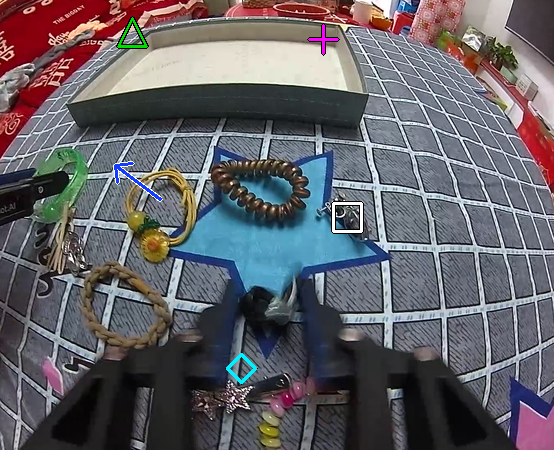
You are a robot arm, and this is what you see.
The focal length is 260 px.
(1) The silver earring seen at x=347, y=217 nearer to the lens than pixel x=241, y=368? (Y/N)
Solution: N
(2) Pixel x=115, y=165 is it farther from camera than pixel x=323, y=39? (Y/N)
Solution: N
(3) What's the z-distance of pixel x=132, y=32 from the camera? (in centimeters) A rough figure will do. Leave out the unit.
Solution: 38
